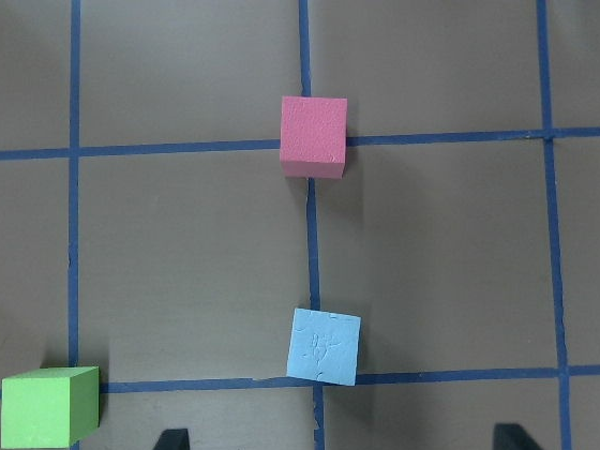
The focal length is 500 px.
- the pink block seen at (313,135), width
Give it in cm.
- 6 centimeters
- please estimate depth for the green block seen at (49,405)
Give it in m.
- 0.43 meters
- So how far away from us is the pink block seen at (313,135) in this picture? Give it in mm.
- 444 millimeters
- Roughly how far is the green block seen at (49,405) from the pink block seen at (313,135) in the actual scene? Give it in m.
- 0.33 meters
